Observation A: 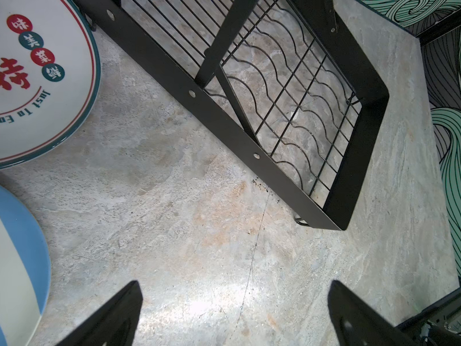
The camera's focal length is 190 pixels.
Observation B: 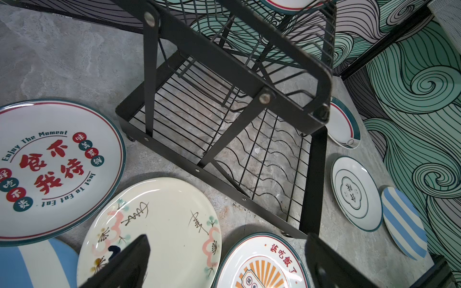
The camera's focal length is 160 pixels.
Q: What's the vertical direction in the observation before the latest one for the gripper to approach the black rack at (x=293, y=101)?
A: up
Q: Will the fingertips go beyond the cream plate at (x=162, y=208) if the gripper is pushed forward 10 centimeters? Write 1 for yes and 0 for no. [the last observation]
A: 0
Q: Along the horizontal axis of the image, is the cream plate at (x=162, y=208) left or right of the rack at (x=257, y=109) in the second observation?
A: left
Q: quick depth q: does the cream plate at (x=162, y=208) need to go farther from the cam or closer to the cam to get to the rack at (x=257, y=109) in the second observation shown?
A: closer
